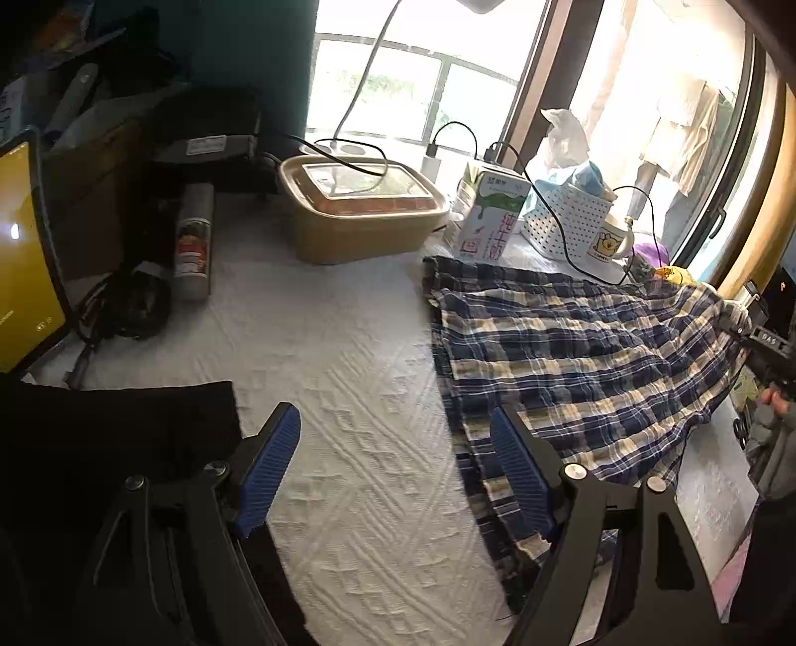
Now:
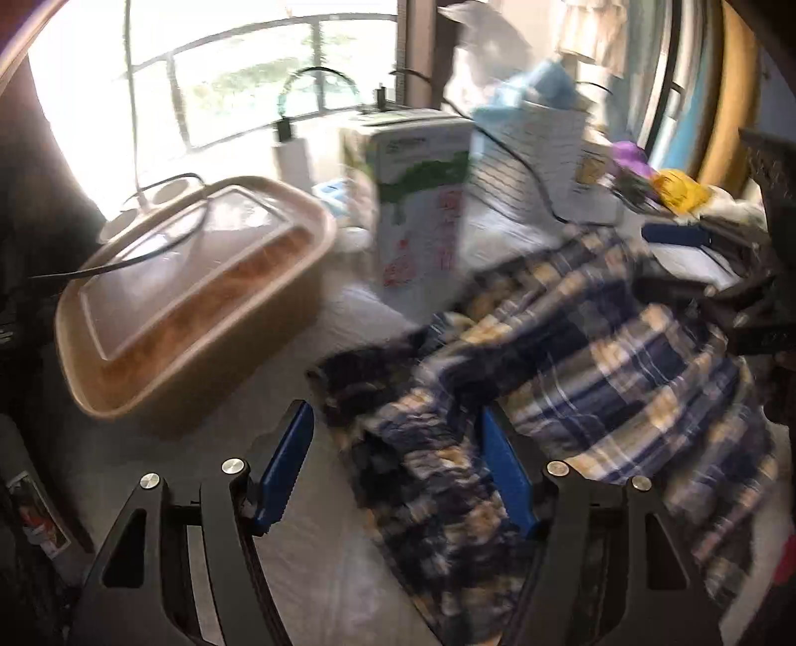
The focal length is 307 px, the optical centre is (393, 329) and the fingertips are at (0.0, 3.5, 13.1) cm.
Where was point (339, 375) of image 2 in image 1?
[440, 265]
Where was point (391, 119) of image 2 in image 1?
[491, 167]
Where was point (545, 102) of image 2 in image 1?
[580, 186]
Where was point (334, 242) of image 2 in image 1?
[448, 212]
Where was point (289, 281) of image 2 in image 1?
[419, 215]
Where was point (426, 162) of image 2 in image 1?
[503, 194]
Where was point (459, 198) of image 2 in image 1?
[514, 221]
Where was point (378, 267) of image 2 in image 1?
[461, 238]
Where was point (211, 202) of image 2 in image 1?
[387, 167]
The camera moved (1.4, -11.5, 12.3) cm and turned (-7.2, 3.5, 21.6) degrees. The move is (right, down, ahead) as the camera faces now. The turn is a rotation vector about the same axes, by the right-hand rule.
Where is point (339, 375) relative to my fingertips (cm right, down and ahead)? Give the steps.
Same point in image 1: (440, 265)
Lens distortion: small
With the camera's turn undone = (440, 265) rotated by (7.2, -3.5, -21.6) degrees = (388, 215)
Disparity in y = 215 - 375 = -160 px
Pixels from centre = 215 - 329 = -114 px
Depth = (focal length × move down - pixels from centre × move ahead) / disparity = (307 × (-11.5) - (-114) × 12.3) / (-160) = (-3530.5 - (-1402.2)) / (-160) = -2128.3 / (-160) = 13.3 cm
Right of the camera = (x - centre x) × depth / focal length = (339 - 393) × 13.3 / 307 = -2.3 cm
Down from the camera = (y - centre y) × depth / focal length = (375 - 329) × 13.3 / 307 = 2.0 cm
Offset = (right, down, depth) - fingertips = (-2.3, 2.0, 13.3) - (0.0, 3.5, 13.1) = (-2.3, -1.5, 0.2) cm
Between the fingers? maybe
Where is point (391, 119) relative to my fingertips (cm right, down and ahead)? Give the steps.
Same point in image 1: (491, 167)
Lens distortion: too large to triangulate
Estimated depth ≈ 12.4 cm
Right of the camera ≈ -0.1 cm
Down from the camera ≈ -10.3 cm
Offset = (right, down, depth) - fingertips = (-0.1, -10.3, 12.4) - (0.0, 3.5, 13.1) = (-0.1, -13.8, -0.7) cm
Between the fingers? no
